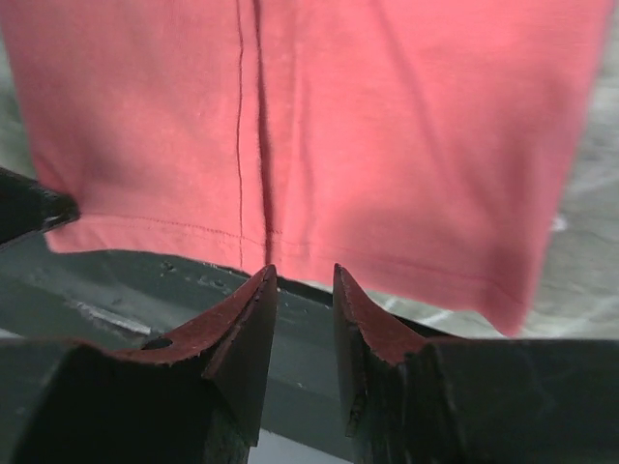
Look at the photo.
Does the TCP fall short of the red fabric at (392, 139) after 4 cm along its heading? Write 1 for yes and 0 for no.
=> 1
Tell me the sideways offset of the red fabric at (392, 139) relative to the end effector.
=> Best guess: 3.7 cm to the right.
